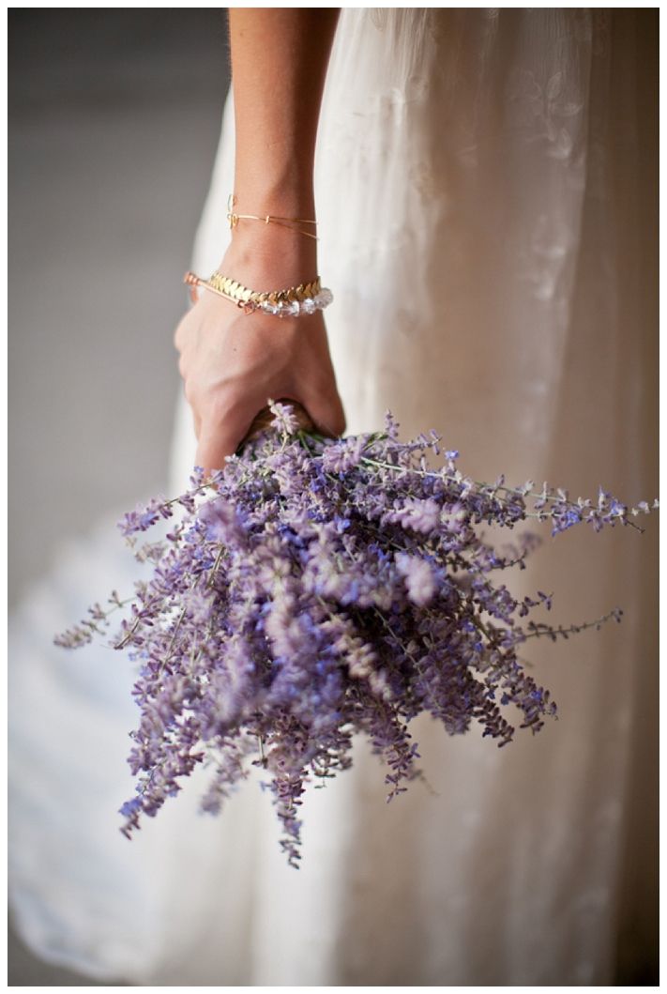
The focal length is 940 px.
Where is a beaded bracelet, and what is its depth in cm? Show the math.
Position in the image: (265, 298)
Endpoints: (184, 281), (329, 302)
Apparent size = sqrt((329 - 184)**2 + (302 - 281)**2) = 147 px
Real size ~ 9.2 cm
Depth = focal length * real size / apparent size = 940 * 9.2 / 147 = 58.8 cm
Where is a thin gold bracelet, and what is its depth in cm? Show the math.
Position in the image: (267, 219)
Endpoints: (227, 209), (316, 236)
Apparent size = sqrt((316 - 227)**2 + (236 - 209)**2) = 93 px
Real size ~ 5.9 cm
Depth = focal length * real size / apparent size = 940 * 5.9 / 93 = 59.6 cm
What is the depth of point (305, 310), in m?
0.59
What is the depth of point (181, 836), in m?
0.85
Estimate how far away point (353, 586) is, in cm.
43.1
